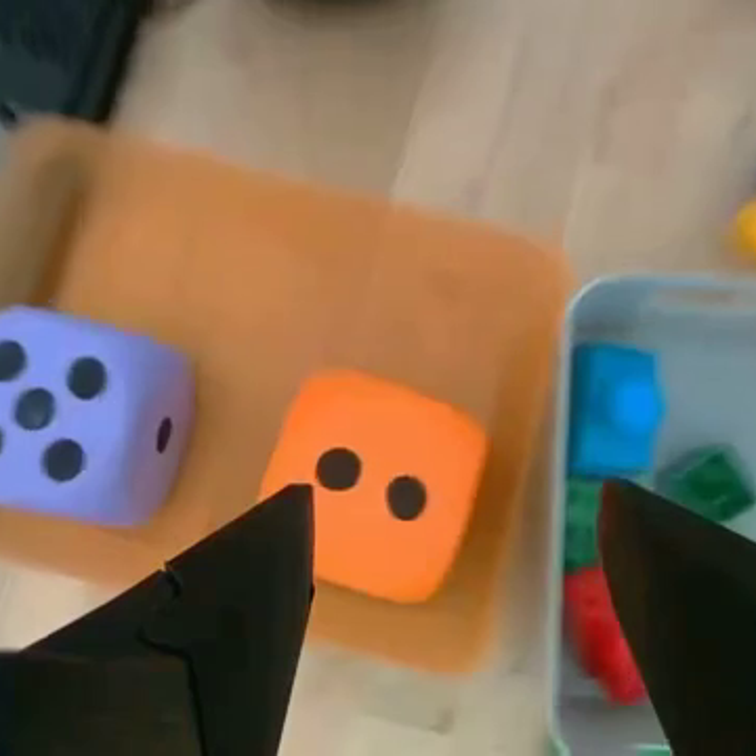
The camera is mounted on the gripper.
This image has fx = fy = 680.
Along where the gripper points, the separation between its tips and the orange die is 132 millimetres.
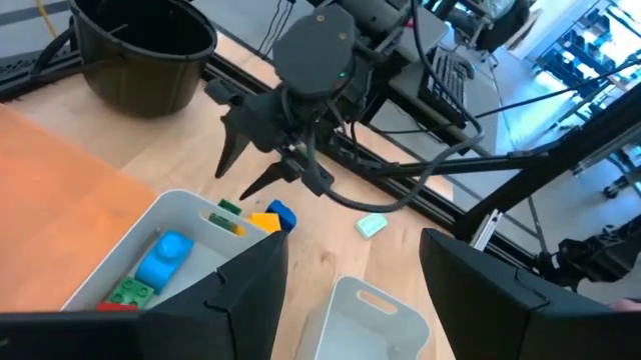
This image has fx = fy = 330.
Along where the gripper points, the separation between its tips and the green brick near <127, 293> is 163 millimetres.
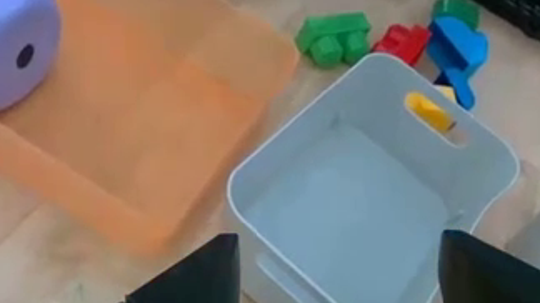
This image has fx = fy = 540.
Along where the gripper points, the separation between its tips and the single yellow brick near <429, 112> is 317 millimetres.
